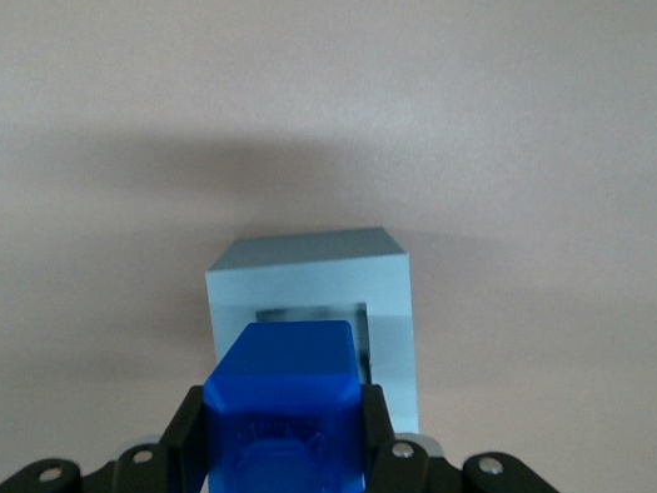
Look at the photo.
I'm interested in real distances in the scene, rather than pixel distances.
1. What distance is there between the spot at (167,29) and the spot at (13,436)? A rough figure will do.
approx. 0.27 m
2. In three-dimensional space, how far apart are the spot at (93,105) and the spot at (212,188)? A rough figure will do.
approx. 0.08 m
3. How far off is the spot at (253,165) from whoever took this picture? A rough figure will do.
approx. 0.28 m
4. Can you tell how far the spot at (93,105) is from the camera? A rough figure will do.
approx. 0.27 m
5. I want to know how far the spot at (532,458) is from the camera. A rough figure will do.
approx. 0.32 m
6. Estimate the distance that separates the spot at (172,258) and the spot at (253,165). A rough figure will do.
approx. 0.07 m
